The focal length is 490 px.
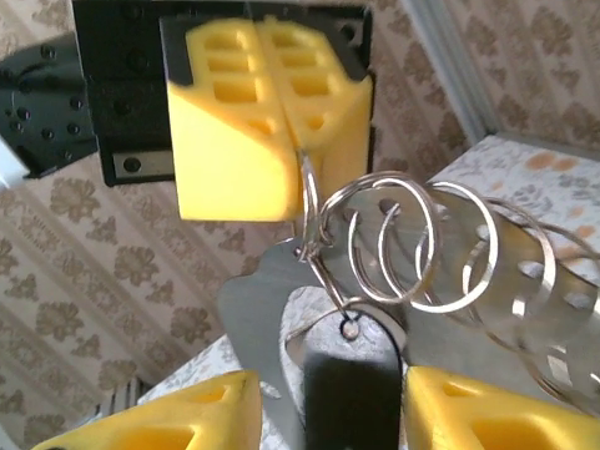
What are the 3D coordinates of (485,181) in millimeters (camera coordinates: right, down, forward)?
(273, -64, 698)

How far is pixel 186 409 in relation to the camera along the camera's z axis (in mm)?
76

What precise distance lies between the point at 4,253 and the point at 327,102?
74.3cm

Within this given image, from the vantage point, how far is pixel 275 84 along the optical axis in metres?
0.118

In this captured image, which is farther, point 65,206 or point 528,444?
point 65,206

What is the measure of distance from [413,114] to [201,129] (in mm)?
761

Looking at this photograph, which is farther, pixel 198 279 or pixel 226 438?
pixel 198 279

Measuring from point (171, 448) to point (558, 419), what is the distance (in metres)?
0.056

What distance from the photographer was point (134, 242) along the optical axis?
76.2cm

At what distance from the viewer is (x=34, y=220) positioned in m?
0.714

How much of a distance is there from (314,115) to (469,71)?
30.05 inches

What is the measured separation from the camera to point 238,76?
4.67 inches

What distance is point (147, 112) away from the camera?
0.165 metres

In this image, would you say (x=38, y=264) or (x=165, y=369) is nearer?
(x=38, y=264)

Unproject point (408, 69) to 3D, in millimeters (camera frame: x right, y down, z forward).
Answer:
(180, -259, 791)

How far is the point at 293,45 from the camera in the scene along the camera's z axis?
0.137 m

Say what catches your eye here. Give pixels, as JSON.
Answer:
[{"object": "key", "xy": [351, 405]}]

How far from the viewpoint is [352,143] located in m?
0.115
